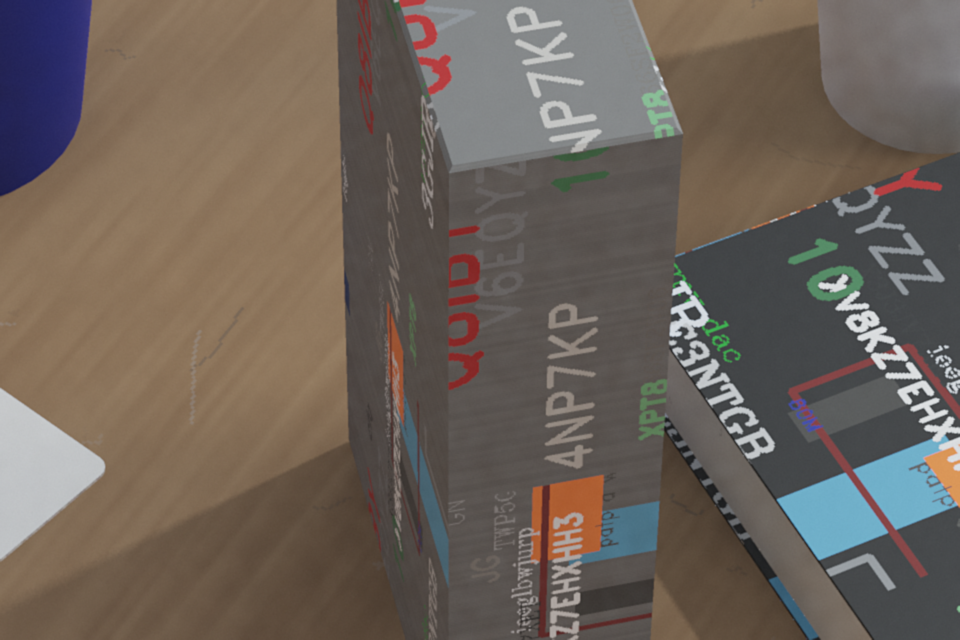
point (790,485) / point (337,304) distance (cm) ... 11.7
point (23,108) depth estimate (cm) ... 83.7
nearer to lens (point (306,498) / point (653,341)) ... point (653,341)
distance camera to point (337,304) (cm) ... 83.6
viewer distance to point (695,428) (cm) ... 80.2
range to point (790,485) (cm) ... 77.0
